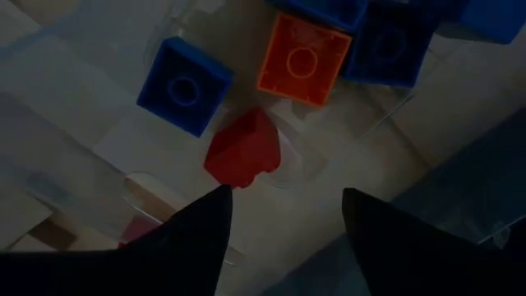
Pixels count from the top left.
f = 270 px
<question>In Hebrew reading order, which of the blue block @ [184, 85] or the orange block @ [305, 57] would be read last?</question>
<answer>the blue block</answer>
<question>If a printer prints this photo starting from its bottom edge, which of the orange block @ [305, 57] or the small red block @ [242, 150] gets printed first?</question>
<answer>the small red block</answer>
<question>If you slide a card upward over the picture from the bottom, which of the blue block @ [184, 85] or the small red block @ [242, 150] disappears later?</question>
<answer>the blue block</answer>
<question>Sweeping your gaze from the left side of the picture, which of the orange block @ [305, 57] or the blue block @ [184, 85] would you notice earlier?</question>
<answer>the blue block</answer>
